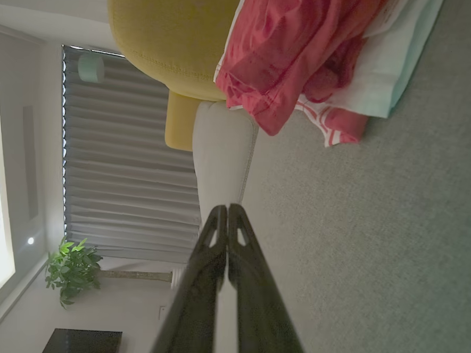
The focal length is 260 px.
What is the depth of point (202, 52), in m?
0.493
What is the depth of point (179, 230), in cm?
432.4
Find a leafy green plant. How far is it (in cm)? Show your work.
Location: (72, 263)
Edges: (59, 246), (84, 289)
Apparent size = sqrt((84 - 59)^2 + (289 - 246)^2) = 50 px
True size ≈ 67.0 cm
Depth = focal length * true size / apparent size = 260 * 67.0 / 50 = 348.4 cm
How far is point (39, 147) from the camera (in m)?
3.433
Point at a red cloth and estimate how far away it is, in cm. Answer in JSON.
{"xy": [303, 18], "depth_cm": 14.3}
